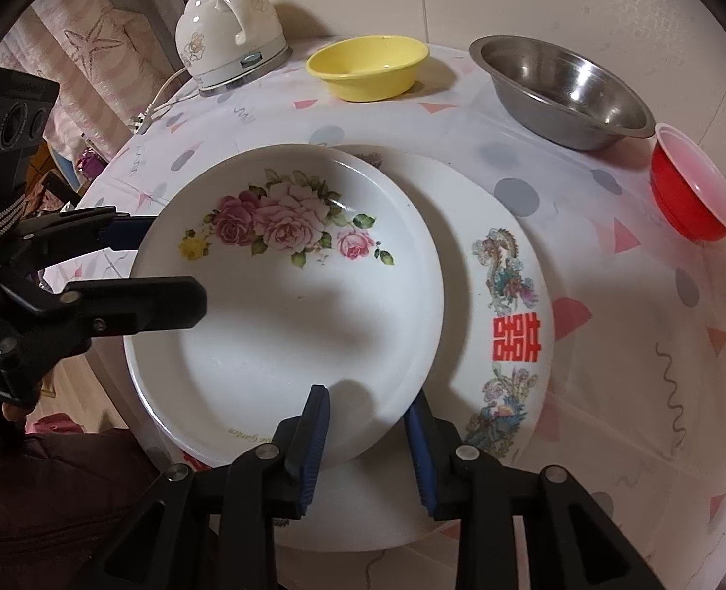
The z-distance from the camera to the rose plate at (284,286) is 0.152 m.
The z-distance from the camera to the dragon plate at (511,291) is 0.120 m.
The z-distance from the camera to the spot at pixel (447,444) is 0.080 m.
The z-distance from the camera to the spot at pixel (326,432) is 0.100 m.
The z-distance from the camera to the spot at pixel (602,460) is 0.106 m.
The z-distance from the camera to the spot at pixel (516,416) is 0.098 m.
